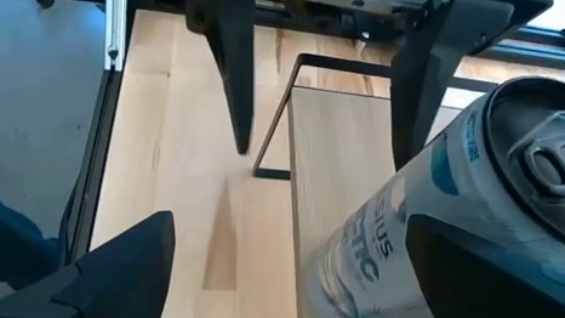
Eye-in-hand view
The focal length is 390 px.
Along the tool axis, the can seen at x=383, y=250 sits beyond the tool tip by 2.8 cm.
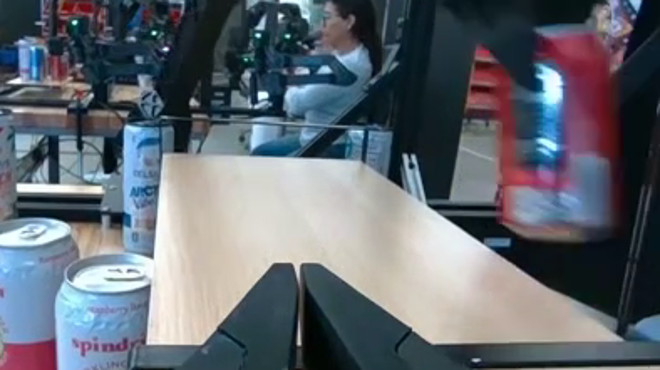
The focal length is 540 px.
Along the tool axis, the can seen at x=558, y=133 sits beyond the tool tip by 21.0 cm.
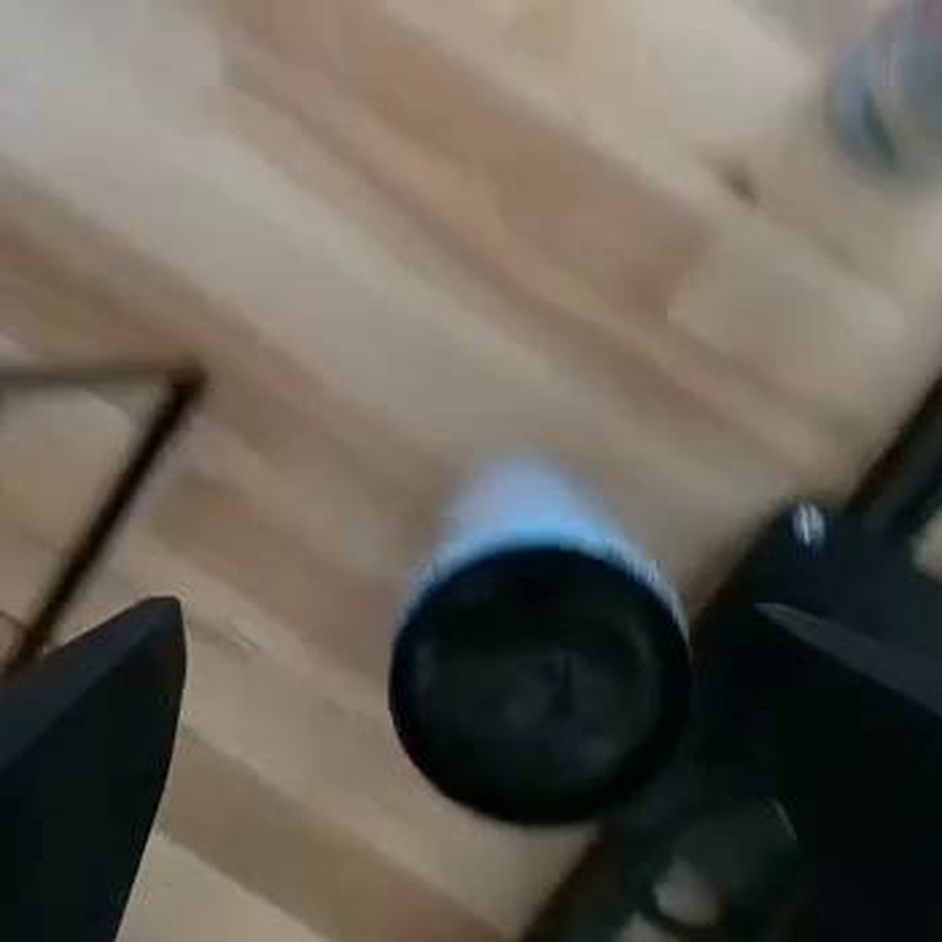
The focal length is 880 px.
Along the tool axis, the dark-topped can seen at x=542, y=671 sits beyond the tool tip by 4.4 cm.
